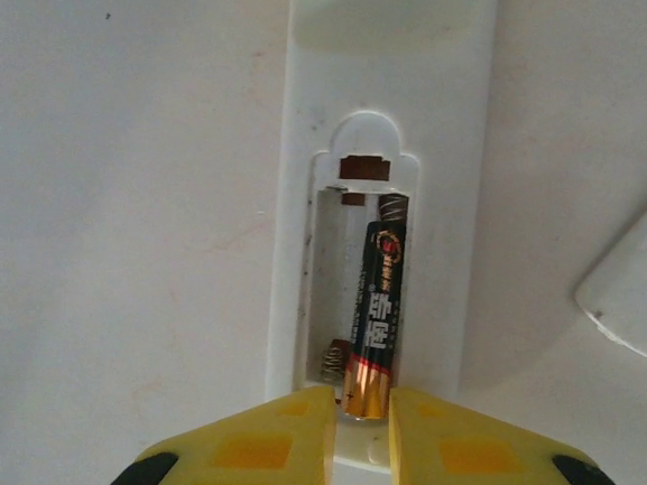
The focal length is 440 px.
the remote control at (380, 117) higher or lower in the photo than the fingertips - Higher
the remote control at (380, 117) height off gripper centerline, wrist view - Up by 5.5 cm
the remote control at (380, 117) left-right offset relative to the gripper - Right by 0.4 cm
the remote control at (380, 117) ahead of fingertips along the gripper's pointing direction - 3.1 cm
